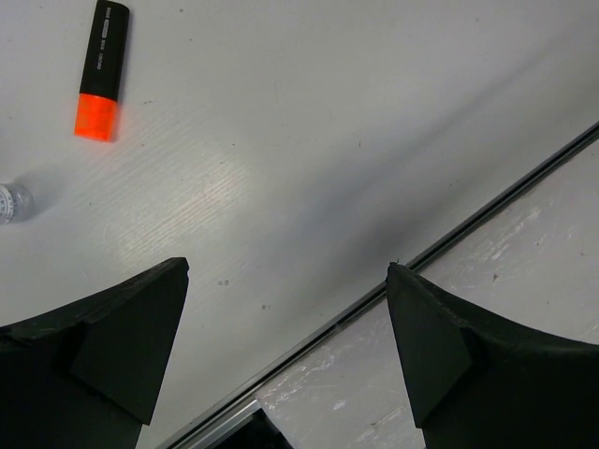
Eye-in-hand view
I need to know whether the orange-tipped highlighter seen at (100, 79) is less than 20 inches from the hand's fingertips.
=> Yes
